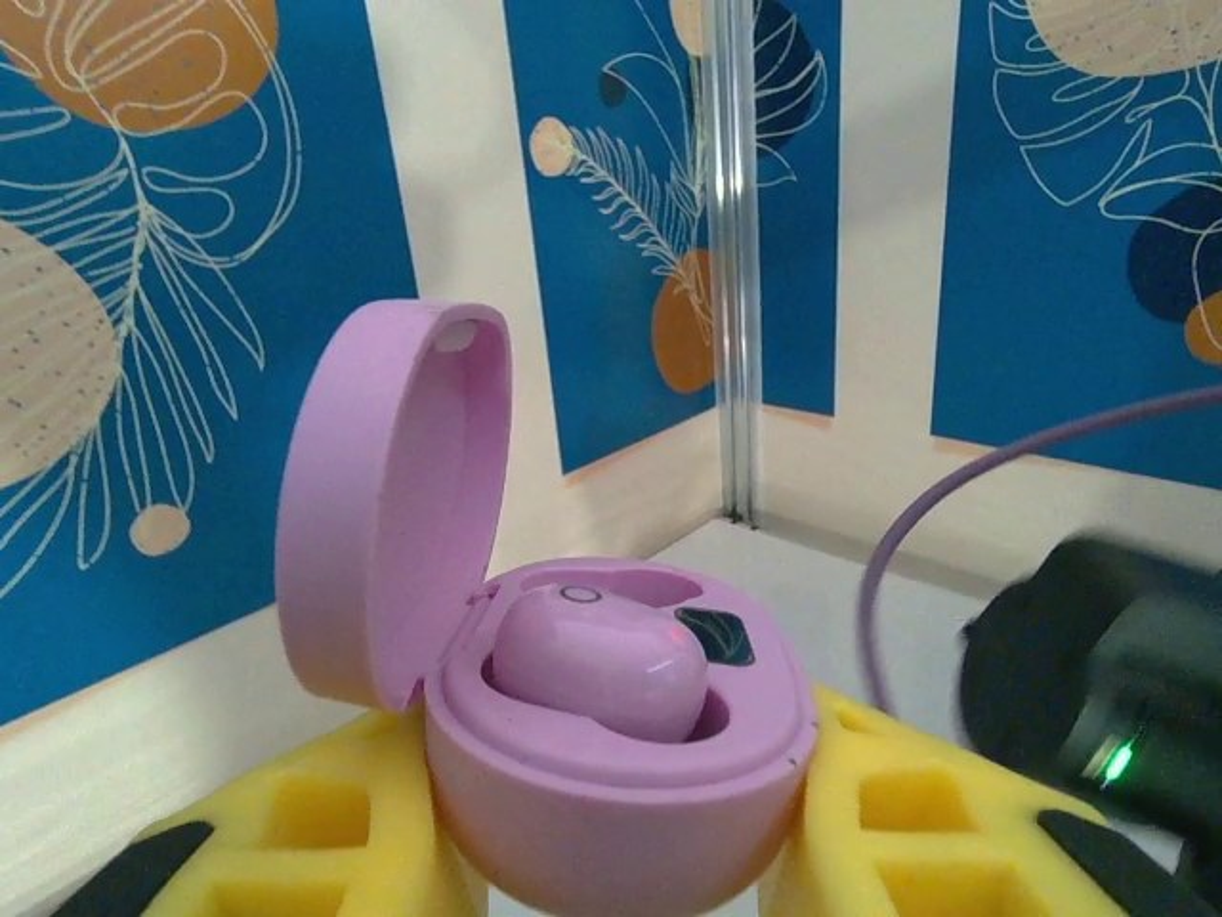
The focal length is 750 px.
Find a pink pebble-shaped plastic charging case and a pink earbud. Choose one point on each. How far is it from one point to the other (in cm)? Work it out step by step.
Pink pebble-shaped plastic charging case: at (579, 816), depth ~ 5.9 cm
Pink earbud: at (579, 650), depth ~ 6.8 cm
Gap in the image plane ~ 1.1 cm
Depth gap = 6.8 - 5.9 = 0.9 cm
Distance = sqrt(gap in the image plane**2 + depth gap**2) = sqrt(1.1**2 + 0.9**2) = 1.4 cm
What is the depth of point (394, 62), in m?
0.558
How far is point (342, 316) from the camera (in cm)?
56.5
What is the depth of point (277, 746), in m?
0.595
